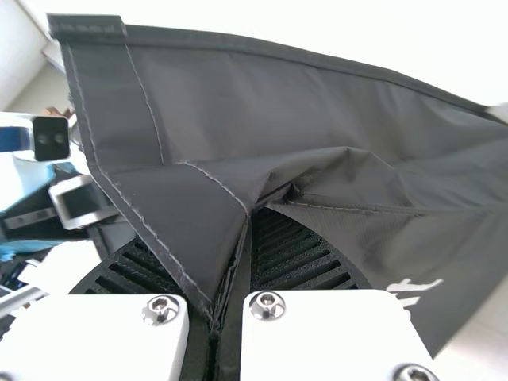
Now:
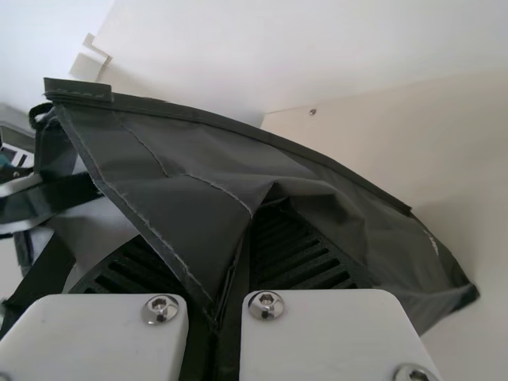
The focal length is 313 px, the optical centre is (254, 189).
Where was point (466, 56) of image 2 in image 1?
out of view
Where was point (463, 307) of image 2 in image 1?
out of view
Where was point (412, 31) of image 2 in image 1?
out of view
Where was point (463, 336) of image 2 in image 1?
out of view
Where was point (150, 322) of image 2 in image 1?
on the gripper
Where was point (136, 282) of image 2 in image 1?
on the gripper
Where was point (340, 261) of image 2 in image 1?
on the gripper
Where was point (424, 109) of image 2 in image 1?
out of view
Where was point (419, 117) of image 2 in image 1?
out of view
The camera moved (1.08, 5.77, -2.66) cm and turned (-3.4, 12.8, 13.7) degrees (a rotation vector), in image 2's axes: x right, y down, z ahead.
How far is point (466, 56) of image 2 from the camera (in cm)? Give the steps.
Same point in image 1: out of view, so can't triangulate
Depth ≈ 39.8 cm
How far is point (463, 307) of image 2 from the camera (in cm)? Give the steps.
Same point in image 1: out of view, so can't triangulate
Depth ≈ 33.2 cm
